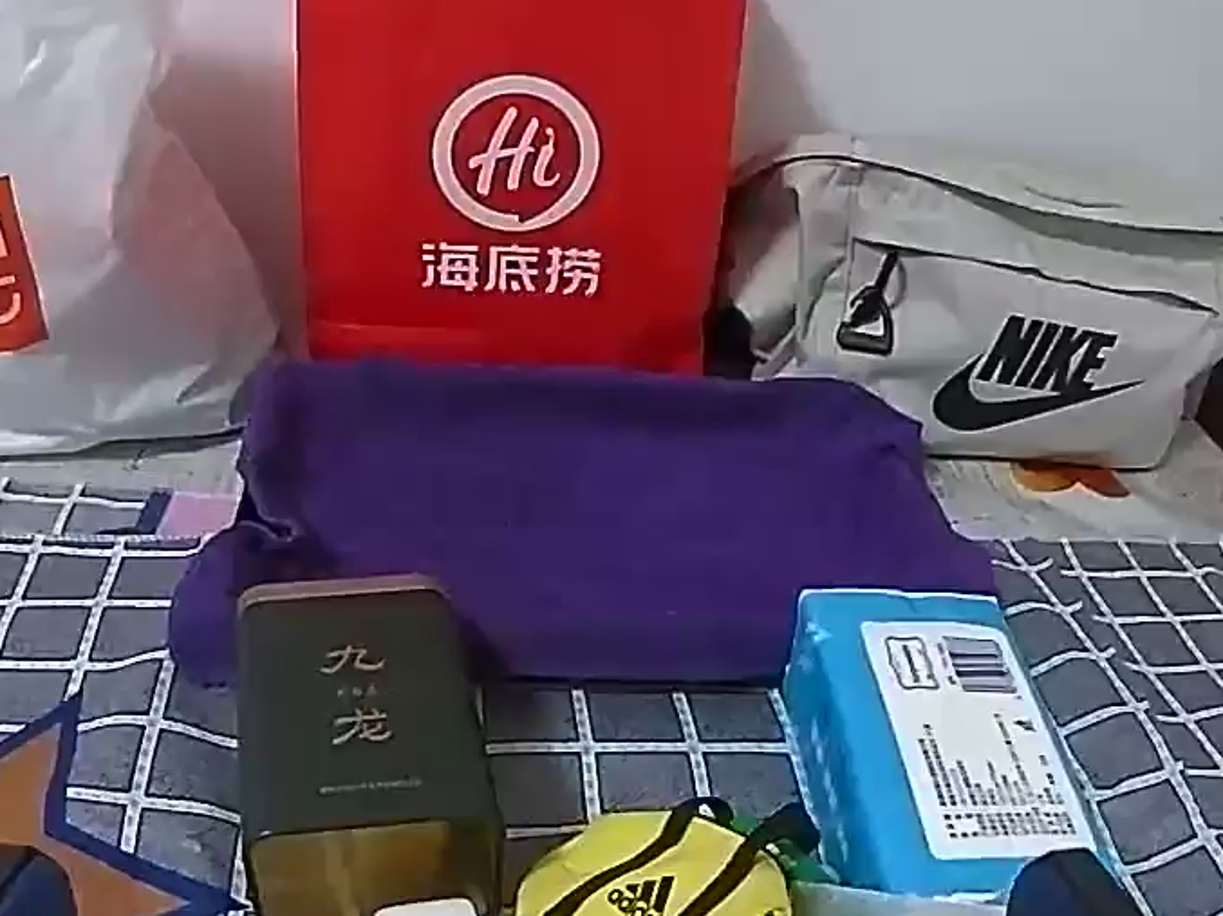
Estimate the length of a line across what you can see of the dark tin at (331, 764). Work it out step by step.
Real span ≈ 7.7 cm
Edges: (239, 772), (486, 751)
Span in the image = √((486 - 239)² + (772 - 751)²) = 248 px
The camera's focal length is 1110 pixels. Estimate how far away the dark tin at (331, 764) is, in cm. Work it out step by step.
Depth = focal length · real span / span in the image = 1110 · 7.7 / 248 = 34.5 cm
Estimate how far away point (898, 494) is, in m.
0.550
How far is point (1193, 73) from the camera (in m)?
0.654
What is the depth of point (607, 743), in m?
0.432
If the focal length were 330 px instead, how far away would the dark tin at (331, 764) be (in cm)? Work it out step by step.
Depth = focal length · real span / span in the image = 330 · 7.7 / 248 = 10.2 cm
